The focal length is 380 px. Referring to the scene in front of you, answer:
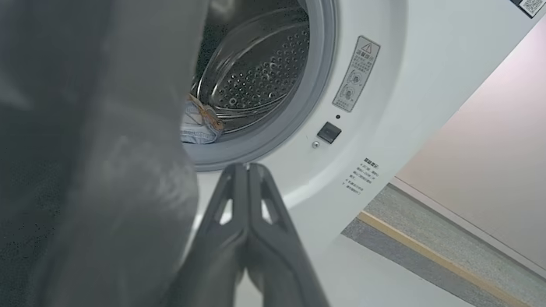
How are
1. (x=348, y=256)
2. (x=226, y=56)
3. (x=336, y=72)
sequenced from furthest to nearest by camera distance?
1. (x=348, y=256)
2. (x=226, y=56)
3. (x=336, y=72)

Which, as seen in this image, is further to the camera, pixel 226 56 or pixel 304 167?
pixel 226 56

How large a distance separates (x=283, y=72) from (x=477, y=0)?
1.515 feet

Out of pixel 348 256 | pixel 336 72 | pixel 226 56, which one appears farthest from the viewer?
pixel 348 256

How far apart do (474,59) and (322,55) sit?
0.157m

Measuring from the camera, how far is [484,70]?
1.327 ft

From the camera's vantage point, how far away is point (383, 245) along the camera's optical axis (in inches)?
52.26

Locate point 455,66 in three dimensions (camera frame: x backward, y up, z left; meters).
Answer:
(-0.403, 0.091, -0.191)

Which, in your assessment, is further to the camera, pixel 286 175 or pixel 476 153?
pixel 476 153

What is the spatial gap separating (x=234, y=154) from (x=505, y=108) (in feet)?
4.100

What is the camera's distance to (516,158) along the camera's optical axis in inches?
57.03

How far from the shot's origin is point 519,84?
130.6 centimetres

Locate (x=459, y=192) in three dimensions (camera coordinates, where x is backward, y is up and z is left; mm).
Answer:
(-1569, -154, -745)

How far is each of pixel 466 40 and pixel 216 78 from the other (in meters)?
0.536

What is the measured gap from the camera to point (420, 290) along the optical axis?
1.259 metres

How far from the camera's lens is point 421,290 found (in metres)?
1.264

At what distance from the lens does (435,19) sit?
14.94 inches

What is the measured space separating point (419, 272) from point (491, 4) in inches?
44.93

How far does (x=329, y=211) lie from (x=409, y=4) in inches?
10.39

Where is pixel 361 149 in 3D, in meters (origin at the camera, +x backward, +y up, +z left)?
(-0.457, 0.005, -0.104)

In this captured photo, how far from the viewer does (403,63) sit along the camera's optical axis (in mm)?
401

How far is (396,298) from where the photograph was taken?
1.153m

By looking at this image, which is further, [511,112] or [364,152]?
[511,112]
